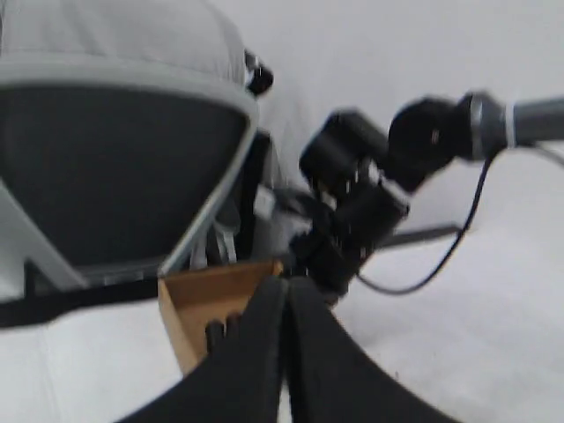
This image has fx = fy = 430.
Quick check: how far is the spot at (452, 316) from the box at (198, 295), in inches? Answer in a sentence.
Taking depth into account, the spot at (452, 316) and the box at (198, 295) are 12.8 inches apart.
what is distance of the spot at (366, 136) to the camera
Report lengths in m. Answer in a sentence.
The range from the camera to the spot at (366, 136) is 0.407 meters.
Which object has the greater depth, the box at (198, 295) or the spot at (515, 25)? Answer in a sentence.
Depth comparison of the box at (198, 295) and the spot at (515, 25): the farther is the spot at (515, 25).
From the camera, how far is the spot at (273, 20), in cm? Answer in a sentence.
The spot at (273, 20) appears at a camera distance of 134.2 centimeters.
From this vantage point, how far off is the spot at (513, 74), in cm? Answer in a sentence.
The camera is separated from the spot at (513, 74) by 76.3 centimeters.
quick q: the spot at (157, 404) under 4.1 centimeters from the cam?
no
